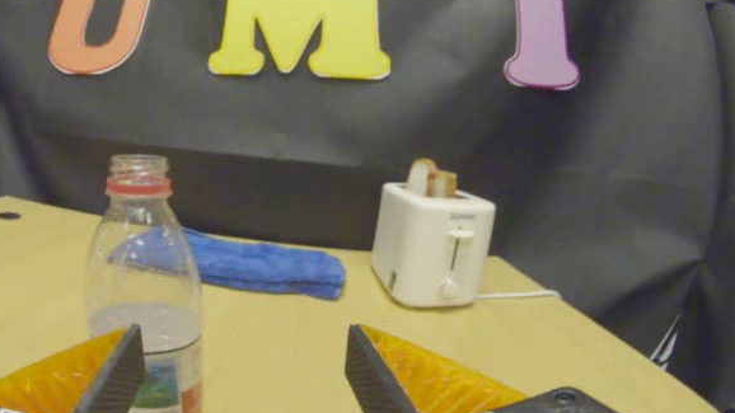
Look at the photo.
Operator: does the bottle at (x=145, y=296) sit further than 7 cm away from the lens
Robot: Yes
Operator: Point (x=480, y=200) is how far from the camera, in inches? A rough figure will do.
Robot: Depth: 23 in.
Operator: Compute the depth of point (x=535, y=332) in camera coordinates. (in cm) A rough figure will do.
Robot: That's 50 cm.
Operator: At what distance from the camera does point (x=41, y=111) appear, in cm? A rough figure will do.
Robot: 69 cm or so.
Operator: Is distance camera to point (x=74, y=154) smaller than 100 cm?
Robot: Yes
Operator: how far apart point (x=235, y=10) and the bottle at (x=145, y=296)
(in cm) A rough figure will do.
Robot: roughly 76 cm
